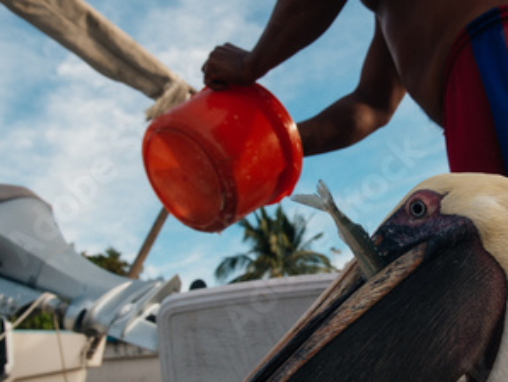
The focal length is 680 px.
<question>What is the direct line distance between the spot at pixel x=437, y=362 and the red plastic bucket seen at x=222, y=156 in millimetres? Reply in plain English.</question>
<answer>~553 mm</answer>
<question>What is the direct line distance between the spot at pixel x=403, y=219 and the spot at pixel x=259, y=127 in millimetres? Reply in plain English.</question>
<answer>~441 mm</answer>
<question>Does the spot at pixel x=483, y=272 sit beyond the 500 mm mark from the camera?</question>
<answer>Yes</answer>
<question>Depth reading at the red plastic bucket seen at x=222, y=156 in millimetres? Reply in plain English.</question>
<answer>I'd say 1118 mm.</answer>
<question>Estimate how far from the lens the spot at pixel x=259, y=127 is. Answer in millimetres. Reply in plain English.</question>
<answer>Approximately 1169 mm.</answer>
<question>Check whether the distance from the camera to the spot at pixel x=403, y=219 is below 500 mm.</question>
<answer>No</answer>
